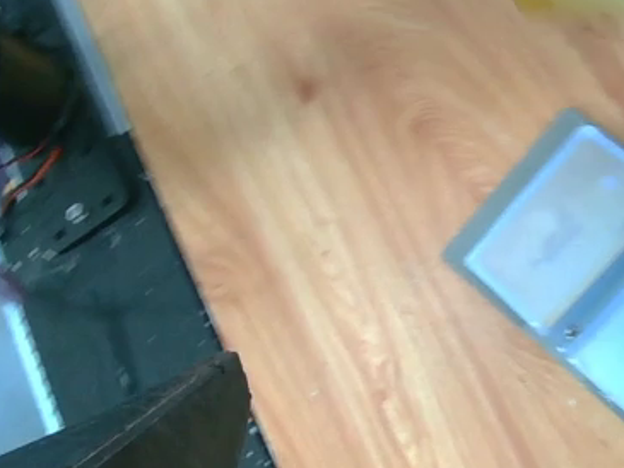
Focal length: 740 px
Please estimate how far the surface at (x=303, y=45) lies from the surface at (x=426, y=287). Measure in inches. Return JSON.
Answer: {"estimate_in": 6.7}
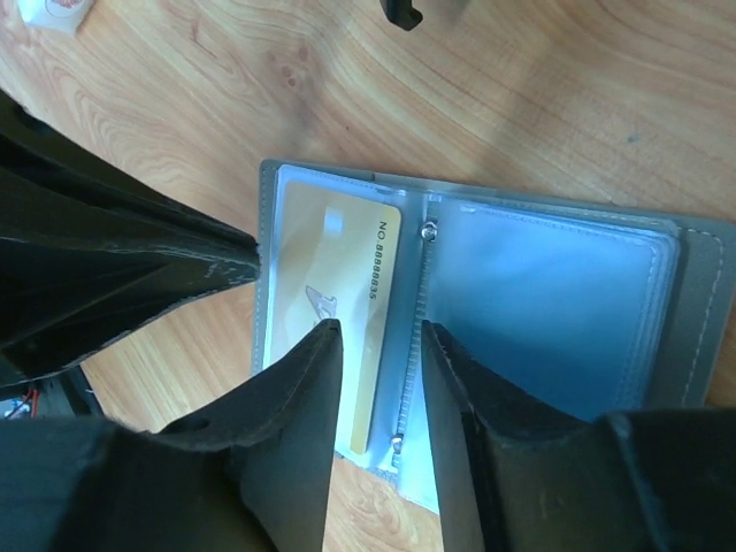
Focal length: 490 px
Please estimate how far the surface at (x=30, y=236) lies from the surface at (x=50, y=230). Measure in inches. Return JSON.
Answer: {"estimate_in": 0.2}
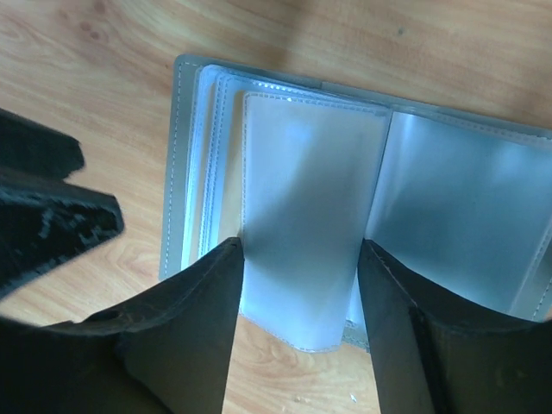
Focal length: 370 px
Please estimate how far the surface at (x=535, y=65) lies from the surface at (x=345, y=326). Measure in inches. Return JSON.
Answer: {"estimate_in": 4.8}
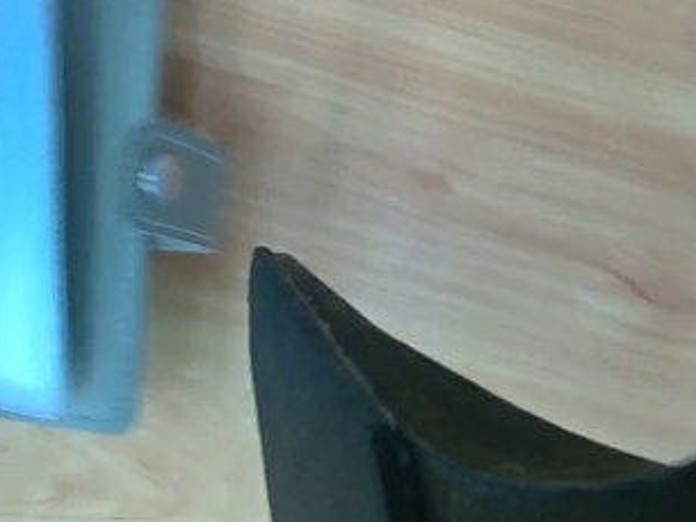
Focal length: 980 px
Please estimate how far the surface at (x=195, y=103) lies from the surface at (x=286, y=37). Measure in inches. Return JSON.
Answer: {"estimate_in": 1.1}
